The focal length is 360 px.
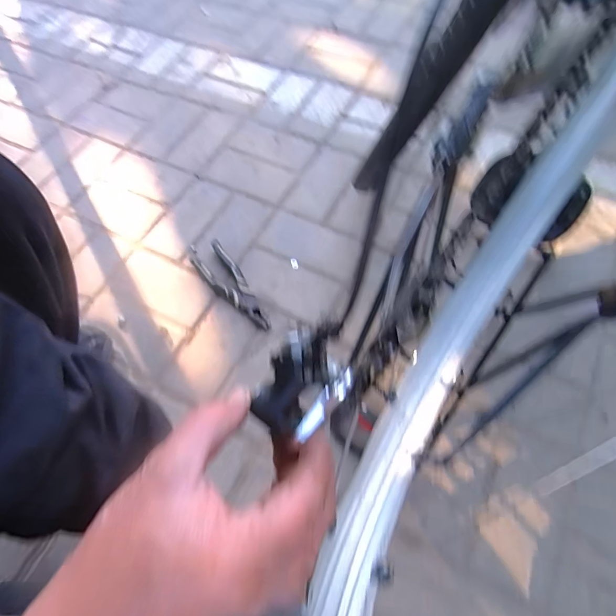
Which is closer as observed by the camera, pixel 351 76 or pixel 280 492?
pixel 280 492

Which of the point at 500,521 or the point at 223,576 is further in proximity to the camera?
the point at 500,521

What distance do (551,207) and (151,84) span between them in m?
0.93

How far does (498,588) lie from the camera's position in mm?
439

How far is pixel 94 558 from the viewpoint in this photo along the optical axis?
14.8 centimetres

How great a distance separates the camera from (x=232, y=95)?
0.86m

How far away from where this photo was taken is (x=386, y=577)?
0.983 feet

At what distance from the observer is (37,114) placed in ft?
2.80

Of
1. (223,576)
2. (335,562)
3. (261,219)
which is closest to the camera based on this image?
(223,576)

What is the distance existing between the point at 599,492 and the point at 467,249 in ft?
1.19

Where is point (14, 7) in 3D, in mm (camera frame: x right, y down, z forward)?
(-904, -925, 1106)

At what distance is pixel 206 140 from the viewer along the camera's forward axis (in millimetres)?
797

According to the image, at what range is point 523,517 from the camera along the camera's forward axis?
46.9 centimetres

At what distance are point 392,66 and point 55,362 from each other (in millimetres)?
1041

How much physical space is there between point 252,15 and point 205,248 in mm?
807

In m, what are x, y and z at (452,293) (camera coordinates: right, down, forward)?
(0.198, -0.020, 0.493)

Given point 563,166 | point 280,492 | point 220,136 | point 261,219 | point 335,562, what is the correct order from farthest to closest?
point 220,136, point 261,219, point 563,166, point 335,562, point 280,492

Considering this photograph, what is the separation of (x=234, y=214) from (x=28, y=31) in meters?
0.95

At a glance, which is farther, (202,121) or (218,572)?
(202,121)

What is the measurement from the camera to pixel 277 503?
0.16 meters

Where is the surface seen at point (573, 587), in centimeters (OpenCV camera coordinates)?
(32.1, 33.9, 43.5)

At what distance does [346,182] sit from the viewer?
0.70 metres

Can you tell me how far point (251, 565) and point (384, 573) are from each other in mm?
222
